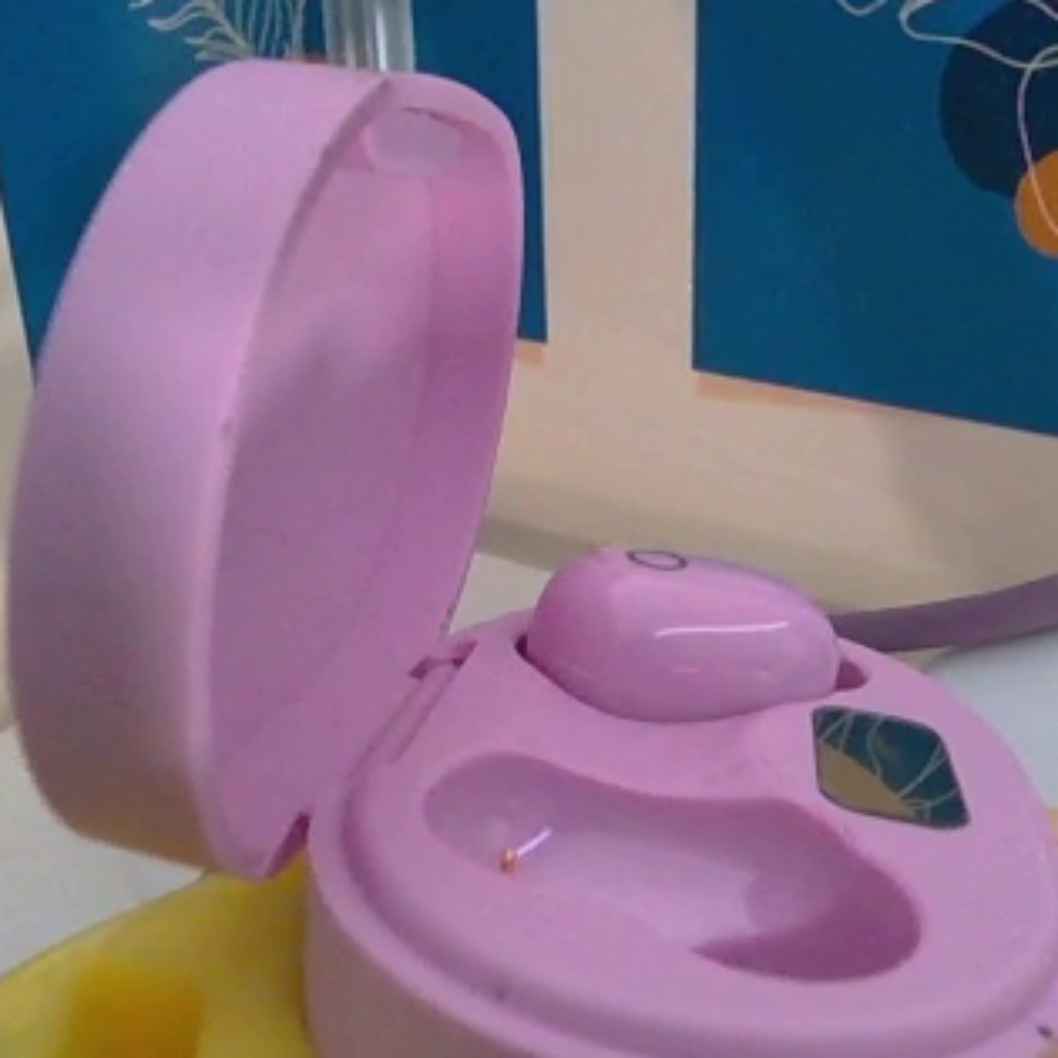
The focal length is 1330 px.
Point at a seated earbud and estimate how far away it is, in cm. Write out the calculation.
Pixel: (666, 626)
Endpoints: (525, 636), (834, 636)
Apparent size = 834 - 525 = 309 px
Physical size ≈ 2.1 cm
Distance from the camera = focal length * physical size / apparent size = 1330 * 2.1 / 309 = 9.0 cm
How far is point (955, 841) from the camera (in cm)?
7.0
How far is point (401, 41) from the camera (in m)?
0.874
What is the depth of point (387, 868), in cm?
6.0
